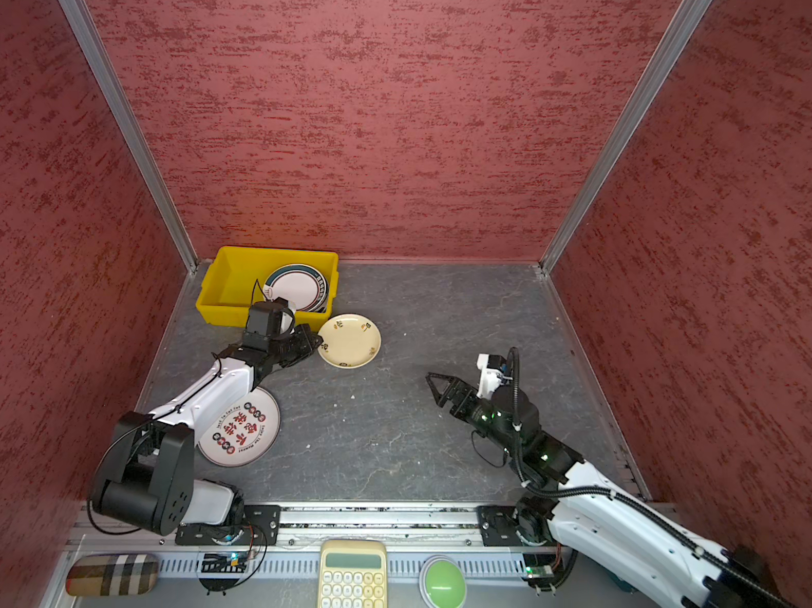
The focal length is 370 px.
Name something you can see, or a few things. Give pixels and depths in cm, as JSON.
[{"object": "aluminium base rail", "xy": [407, 535], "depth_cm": 74.2}, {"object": "white plate red characters", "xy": [248, 435], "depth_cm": 86.8}]
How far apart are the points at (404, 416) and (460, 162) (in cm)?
67.8
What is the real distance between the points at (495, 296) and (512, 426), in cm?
64.7
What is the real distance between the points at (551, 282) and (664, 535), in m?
0.917
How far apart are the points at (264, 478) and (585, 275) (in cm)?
102.8
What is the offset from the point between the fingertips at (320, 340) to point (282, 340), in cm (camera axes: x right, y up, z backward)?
-6.6, 1.4, 13.0
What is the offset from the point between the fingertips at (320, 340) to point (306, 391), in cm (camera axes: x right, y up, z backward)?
-4.1, -13.8, -6.0
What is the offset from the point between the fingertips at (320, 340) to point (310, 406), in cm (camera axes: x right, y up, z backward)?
-2.7, -16.8, -3.2
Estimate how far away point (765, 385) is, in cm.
61.1
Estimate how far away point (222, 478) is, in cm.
81.7
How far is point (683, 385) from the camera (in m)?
0.763
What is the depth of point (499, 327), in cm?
108.8
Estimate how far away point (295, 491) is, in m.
0.800
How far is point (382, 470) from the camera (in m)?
0.828
